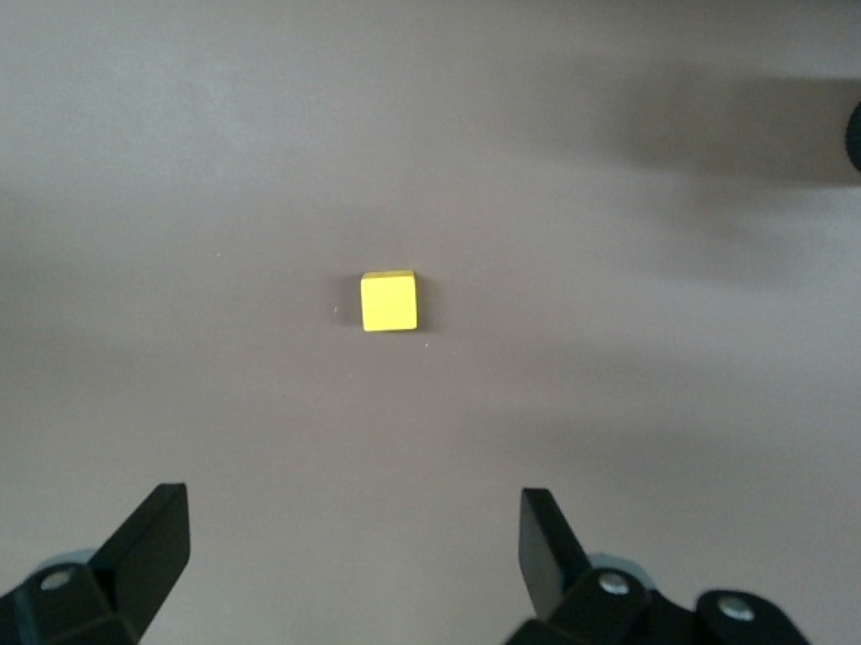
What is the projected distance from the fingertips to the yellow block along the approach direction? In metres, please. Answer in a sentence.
In the pointing direction, the distance still to close between the jaws and the yellow block is 0.355 meters.

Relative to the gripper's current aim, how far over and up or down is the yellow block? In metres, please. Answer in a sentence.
The gripper is lined up with the yellow block once it moves 0.006 meters right and 0.022 meters up.

